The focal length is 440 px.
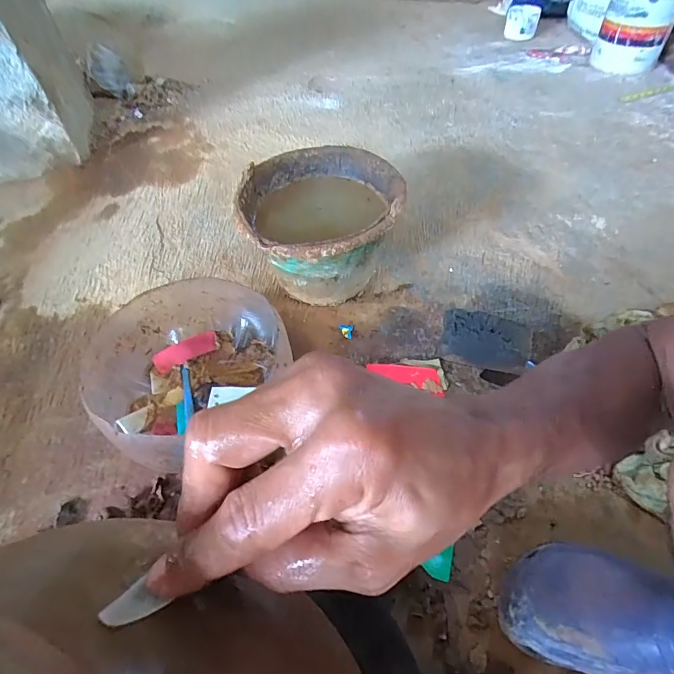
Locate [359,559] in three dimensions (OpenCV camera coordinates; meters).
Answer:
(0.008, 0.079, 0.156)

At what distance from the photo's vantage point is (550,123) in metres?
1.022

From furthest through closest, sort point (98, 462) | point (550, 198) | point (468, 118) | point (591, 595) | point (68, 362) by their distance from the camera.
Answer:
point (468, 118)
point (550, 198)
point (68, 362)
point (98, 462)
point (591, 595)

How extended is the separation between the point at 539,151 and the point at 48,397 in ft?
3.437

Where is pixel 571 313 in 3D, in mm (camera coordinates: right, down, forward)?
(367, -36, 684)

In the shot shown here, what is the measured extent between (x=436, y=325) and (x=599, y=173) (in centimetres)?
54.3

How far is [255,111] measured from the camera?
117.1 cm

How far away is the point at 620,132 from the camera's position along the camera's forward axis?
97.3 cm

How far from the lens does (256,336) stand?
0.647 m

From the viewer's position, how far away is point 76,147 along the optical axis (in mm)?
1014

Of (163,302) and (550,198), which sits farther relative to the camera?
(550,198)

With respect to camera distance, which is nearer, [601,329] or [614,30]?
[601,329]

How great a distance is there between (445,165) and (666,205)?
1.392 ft

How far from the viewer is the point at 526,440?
0.679ft

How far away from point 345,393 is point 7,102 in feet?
3.728

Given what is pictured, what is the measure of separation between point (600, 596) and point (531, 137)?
93.1 cm

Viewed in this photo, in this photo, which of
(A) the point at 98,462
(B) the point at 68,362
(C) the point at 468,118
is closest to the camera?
(A) the point at 98,462

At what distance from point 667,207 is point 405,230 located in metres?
0.496

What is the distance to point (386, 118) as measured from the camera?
3.566 feet

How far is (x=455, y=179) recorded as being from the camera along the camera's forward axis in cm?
90.1

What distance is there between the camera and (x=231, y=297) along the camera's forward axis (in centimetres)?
61.3

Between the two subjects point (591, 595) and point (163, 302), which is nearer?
point (591, 595)

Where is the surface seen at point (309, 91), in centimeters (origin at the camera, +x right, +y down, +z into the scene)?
(-7.8, -69.1, 122.8)
